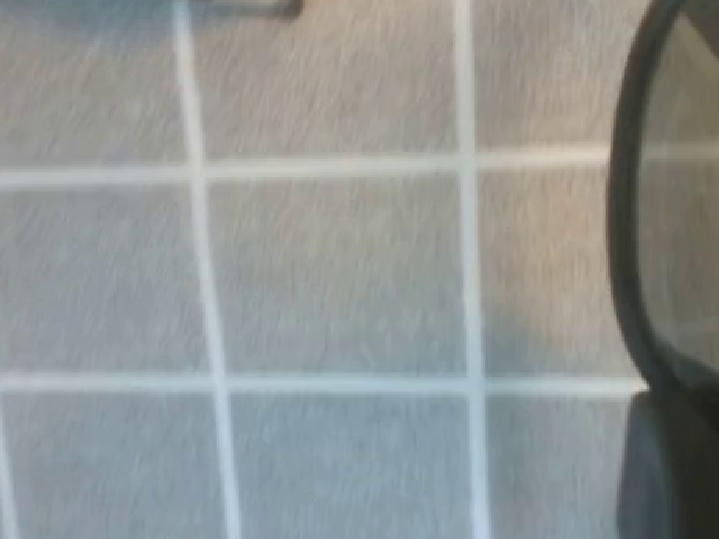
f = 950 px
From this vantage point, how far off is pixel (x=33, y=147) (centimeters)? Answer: 17.4 centimetres
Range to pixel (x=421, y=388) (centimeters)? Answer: 16.3 centimetres
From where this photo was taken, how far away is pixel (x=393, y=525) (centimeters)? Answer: 17.0 centimetres
